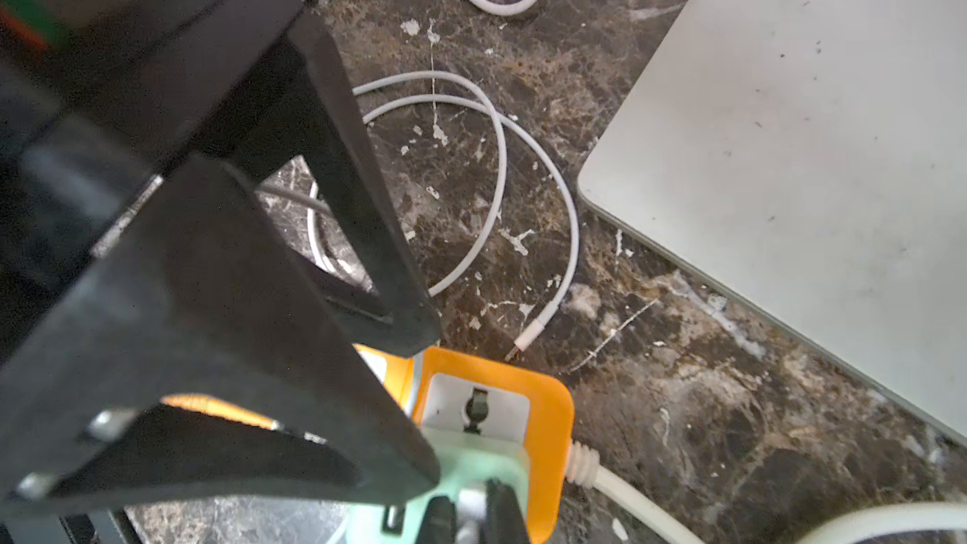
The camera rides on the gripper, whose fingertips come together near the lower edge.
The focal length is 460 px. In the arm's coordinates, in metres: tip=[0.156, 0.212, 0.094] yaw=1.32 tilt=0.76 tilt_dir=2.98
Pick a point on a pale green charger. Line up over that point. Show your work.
Pale green charger: pixel (373, 529)
Going straight down, the gripper lands at: (492, 463)
Error right in the image ≈ -0.023 m
Error up in the image ≈ -0.005 m
Image right, in the arm's axes = (cos(yaw), sin(yaw)) = (cos(1.32), sin(1.32)) = (0.248, 0.969)
Image up, in the arm's axes = (-sin(yaw), cos(yaw)) = (-0.969, 0.248)
Move = error right × image right + error up × image up = -0.023 × (0.248, 0.969) + (-0.005) × (-0.969, 0.248) = (-0.001, -0.024) m
Target = tip + move = (0.156, 0.212) + (-0.001, -0.024) = (0.155, 0.188) m
Distance to move = √((-0.001)² + (-0.024)²) = 0.024 m
Already lined up (within 0.02 m)? 0.024 ≥ 0.02, so no
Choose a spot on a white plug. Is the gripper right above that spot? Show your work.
White plug: pixel (472, 502)
Going straight down, the gripper lands at: (492, 463)
Error right in the image ≈ 0.000 m
Error up in the image ≈ 0.002 m
Image right, in the arm's axes = (cos(yaw), sin(yaw)) = (cos(1.32), sin(1.32)) = (0.248, 0.969)
Image up, in the arm's axes = (-sin(yaw), cos(yaw)) = (-0.969, 0.248)
Move = error right × image right + error up × image up = 0.000 × (0.248, 0.969) + 0.002 × (-0.969, 0.248) = (-0.002, 0.000) m
Target = tip + move = (0.156, 0.212) + (-0.002, 0.000) = (0.154, 0.212) m
Distance to move = √((-0.002)² + 0.000²) = 0.002 m
Lined up (within 0.02 m)? 0.002 < 0.02, so yes
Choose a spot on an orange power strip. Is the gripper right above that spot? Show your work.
Orange power strip: pixel (551, 450)
Going straight down, the gripper lands at: (492, 463)
Error right in the image ≈ 0.021 m
Error up in the image ≈ 0.007 m
Image right, in the arm's axes = (cos(yaw), sin(yaw)) = (cos(1.32), sin(1.32)) = (0.248, 0.969)
Image up, in the arm's axes = (-sin(yaw), cos(yaw)) = (-0.969, 0.248)
Move = error right × image right + error up × image up = 0.021 × (0.248, 0.969) + 0.007 × (-0.969, 0.248) = (-0.002, 0.022) m
Target = tip + move = (0.156, 0.212) + (-0.002, 0.022) = (0.154, 0.234) m
Distance to move = √((-0.002)² + 0.022²) = 0.022 m
Lined up (within 0.02 m)? 0.022 ≥ 0.02, so no
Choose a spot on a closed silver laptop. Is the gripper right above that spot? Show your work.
Closed silver laptop: pixel (884, 126)
Going straight down, the gripper lands at: (492, 463)
Error right in the image ≈ 0.150 m
Error up in the image ≈ 0.114 m
Image right, in the arm's axes = (cos(yaw), sin(yaw)) = (cos(1.32), sin(1.32)) = (0.248, 0.969)
Image up, in the arm's axes = (-sin(yaw), cos(yaw)) = (-0.969, 0.248)
Move = error right × image right + error up × image up = 0.150 × (0.248, 0.969) + 0.114 × (-0.969, 0.248) = (-0.073, 0.174) m
Target = tip + move = (0.156, 0.212) + (-0.073, 0.174) = (0.083, 0.386) m
Distance to move = √((-0.073)² + 0.174²) = 0.189 m
Lined up (within 0.02 m)? 0.189 ≥ 0.02, so no
